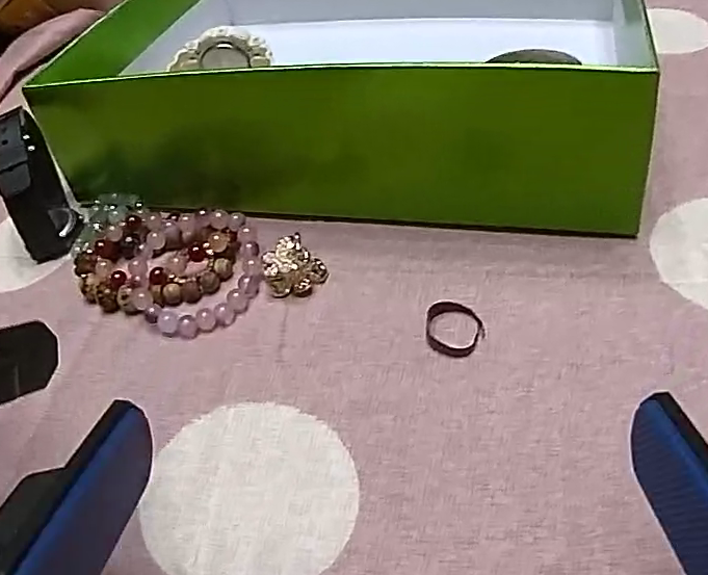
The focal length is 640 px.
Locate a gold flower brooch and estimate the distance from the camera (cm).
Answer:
(294, 266), 24.1 cm

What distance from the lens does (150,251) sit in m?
0.258

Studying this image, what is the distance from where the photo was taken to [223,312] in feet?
0.789

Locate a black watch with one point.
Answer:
[24,187]

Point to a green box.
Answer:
(342, 146)

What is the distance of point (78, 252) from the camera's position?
0.284 m

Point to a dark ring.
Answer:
(454, 329)

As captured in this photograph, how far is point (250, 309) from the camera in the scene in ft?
0.808

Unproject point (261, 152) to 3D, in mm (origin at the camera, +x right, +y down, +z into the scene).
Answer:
(-38, -54, 253)

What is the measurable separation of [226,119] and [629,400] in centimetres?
18.1

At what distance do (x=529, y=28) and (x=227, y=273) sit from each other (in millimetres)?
245

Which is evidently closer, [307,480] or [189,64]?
[307,480]

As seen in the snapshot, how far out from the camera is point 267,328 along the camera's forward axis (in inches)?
9.35

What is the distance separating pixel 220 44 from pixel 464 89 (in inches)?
7.39

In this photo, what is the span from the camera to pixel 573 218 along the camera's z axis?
23.4 centimetres

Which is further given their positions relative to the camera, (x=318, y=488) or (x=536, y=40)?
(x=536, y=40)

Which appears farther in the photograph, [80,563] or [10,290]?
[10,290]

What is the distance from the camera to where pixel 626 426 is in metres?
0.183

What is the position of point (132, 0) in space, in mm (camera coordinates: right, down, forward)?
(-132, -164, 331)

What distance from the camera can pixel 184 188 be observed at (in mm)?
281

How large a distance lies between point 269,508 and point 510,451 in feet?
0.246
